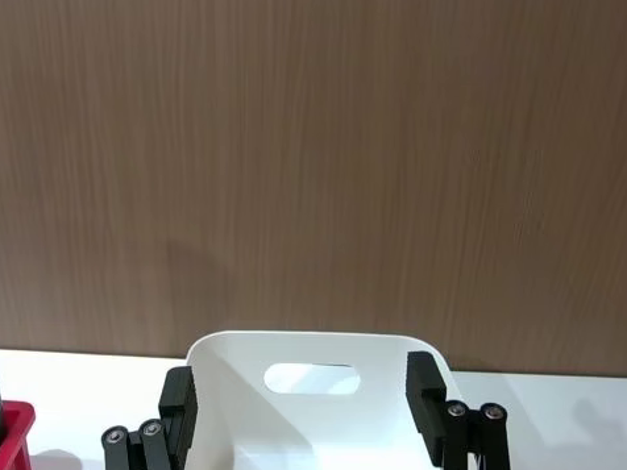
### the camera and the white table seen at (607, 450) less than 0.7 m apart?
yes

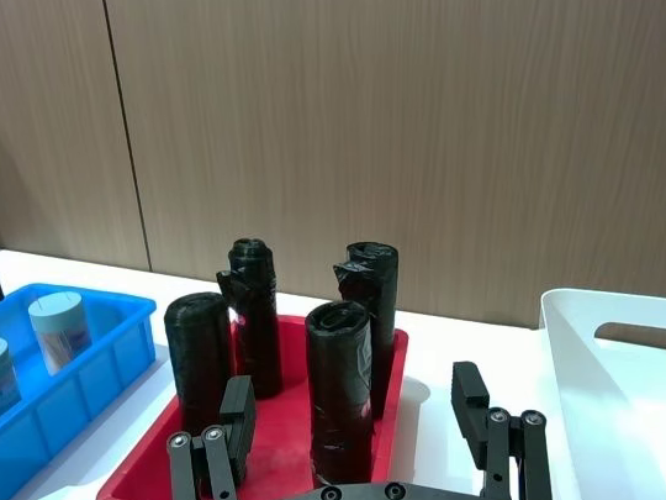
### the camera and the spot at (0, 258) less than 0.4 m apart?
no

